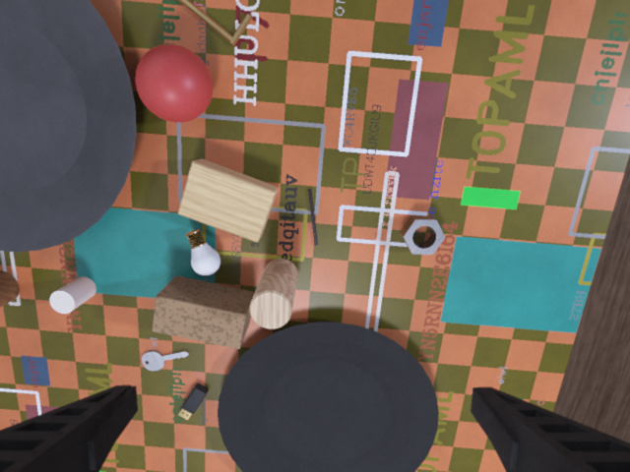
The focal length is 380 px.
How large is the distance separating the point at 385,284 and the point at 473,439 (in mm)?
210

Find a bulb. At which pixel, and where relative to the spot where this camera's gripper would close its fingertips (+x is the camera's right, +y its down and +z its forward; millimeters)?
(203, 255), offset (-98, -28, 235)

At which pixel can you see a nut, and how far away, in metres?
(429, 243), 0.344 metres

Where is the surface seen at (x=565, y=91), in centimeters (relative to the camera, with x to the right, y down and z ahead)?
(21.0, -12.1, 31.6)

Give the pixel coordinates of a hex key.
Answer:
(216, 25)

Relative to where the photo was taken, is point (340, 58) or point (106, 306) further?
point (106, 306)

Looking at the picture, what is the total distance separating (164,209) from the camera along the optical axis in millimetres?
352

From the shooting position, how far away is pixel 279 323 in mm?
294

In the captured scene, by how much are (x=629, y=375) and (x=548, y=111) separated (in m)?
1.54

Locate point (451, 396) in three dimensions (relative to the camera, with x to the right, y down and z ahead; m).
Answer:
(0.144, 0.170, 0.399)

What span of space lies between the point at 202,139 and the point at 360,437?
1.144 feet

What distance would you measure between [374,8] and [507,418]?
0.31 meters

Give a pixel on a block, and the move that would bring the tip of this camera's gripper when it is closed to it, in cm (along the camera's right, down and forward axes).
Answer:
[226,200], offset (-7.2, -7.5, 21.5)

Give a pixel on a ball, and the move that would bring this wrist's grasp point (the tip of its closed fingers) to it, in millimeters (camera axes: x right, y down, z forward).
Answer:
[173,83], offset (-98, -154, 165)

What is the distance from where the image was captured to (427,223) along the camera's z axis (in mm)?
332

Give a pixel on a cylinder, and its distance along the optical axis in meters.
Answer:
(275,294), 0.288 meters

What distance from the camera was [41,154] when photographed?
337 mm

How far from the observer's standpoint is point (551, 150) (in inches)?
12.96

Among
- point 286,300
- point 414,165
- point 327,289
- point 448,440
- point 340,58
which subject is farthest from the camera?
point 448,440

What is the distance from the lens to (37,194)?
0.34 metres

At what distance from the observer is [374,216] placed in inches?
13.73

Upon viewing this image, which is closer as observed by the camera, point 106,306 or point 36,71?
point 36,71

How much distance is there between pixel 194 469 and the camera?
0.43 meters
